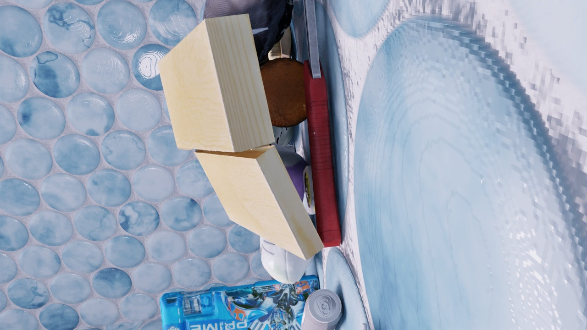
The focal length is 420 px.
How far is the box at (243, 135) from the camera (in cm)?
50.7
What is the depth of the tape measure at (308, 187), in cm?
56.1
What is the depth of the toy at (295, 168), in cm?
64.5
